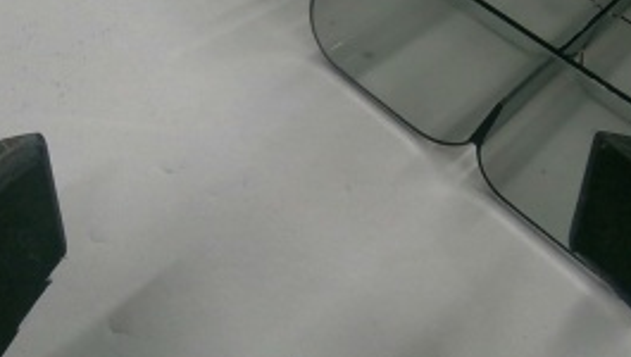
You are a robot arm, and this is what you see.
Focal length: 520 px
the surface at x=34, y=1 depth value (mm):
151
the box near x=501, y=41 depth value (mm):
177
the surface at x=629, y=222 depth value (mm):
69
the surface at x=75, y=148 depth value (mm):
126
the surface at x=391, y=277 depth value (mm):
122
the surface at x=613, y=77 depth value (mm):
177
